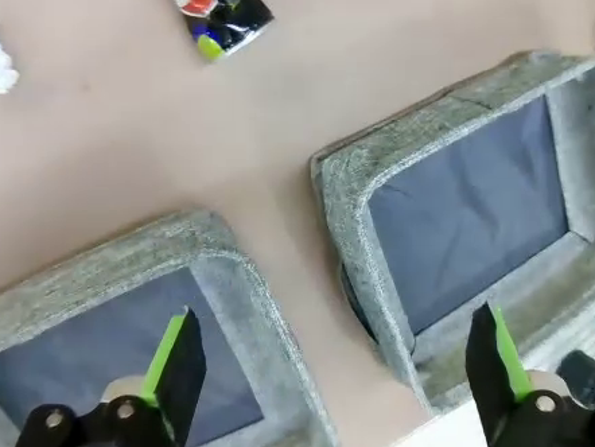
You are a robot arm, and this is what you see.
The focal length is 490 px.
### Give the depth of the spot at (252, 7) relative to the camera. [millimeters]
278 millimeters from the camera.

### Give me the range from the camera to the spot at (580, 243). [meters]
Depth: 0.463 meters.

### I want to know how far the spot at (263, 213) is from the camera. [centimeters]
Estimated at 36.3 centimeters.

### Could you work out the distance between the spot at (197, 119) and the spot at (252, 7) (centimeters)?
9.0 centimeters or so.

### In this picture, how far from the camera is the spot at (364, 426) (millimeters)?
450 millimeters from the camera.

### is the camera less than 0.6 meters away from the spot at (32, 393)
yes

